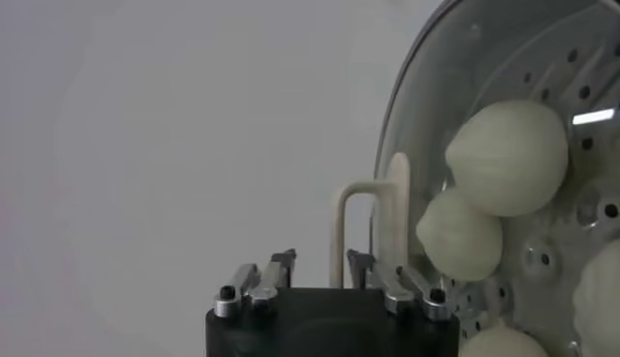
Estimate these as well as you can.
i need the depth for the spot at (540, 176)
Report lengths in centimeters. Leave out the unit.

17.9

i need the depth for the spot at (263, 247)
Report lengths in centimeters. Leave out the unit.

53.0

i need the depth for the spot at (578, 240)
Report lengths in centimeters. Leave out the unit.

17.9

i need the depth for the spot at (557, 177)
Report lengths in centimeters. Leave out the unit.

18.0

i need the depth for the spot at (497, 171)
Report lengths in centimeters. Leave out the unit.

18.7

